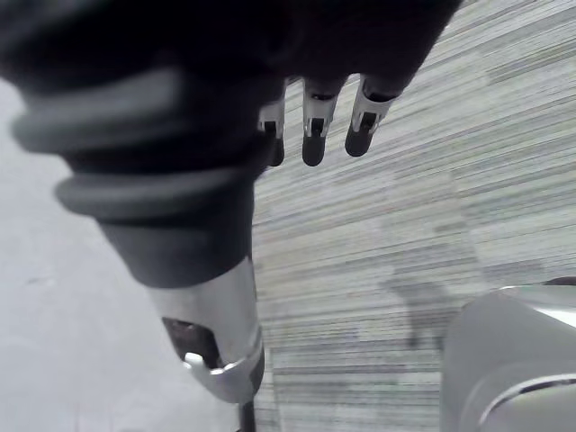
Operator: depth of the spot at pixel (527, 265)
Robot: Depth: 0.458 m.
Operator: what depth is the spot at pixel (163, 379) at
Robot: Maybe 0.511 m.
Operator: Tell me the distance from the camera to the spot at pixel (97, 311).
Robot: 0.444 m, roughly.
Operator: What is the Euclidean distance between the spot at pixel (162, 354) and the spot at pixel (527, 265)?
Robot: About 0.665 m apart.
